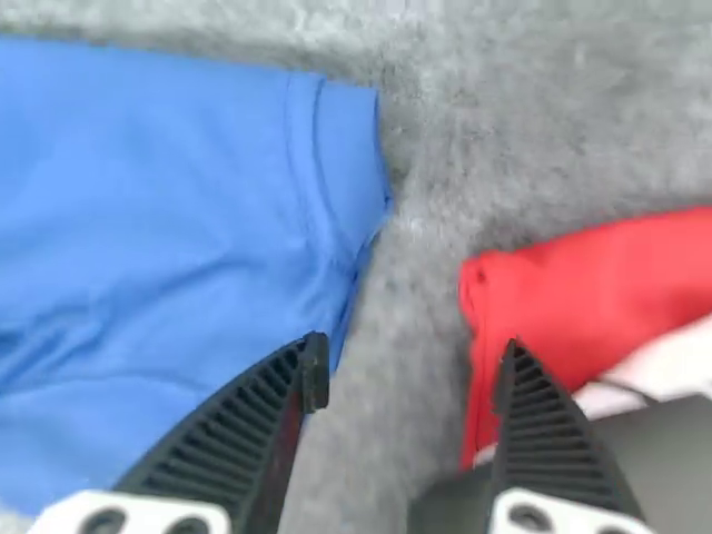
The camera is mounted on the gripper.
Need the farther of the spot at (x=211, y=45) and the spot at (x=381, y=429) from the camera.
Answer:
the spot at (x=381, y=429)
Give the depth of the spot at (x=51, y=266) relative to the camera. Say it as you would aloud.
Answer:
eighteen centimetres
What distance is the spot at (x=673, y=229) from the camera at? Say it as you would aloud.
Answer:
seventeen centimetres
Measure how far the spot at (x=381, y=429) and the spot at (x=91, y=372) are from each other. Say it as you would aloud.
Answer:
twelve centimetres
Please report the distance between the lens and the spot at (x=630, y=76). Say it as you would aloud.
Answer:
seventeen centimetres
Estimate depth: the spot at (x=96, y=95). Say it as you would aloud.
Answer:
seventeen centimetres
